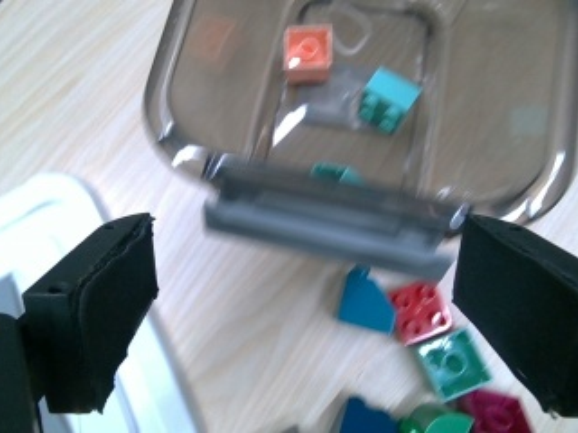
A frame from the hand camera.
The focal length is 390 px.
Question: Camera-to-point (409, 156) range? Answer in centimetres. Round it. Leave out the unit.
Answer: 28

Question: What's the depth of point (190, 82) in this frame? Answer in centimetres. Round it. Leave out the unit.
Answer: 17

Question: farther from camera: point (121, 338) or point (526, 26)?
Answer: point (526, 26)

